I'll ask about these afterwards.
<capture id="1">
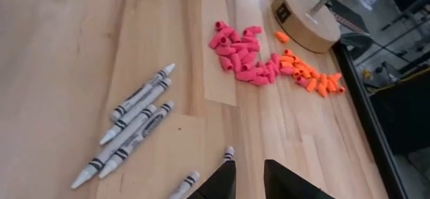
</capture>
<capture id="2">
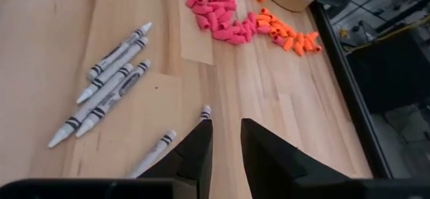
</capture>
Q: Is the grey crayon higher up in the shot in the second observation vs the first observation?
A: Yes
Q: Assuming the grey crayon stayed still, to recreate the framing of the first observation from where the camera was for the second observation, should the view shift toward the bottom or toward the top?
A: Toward the top
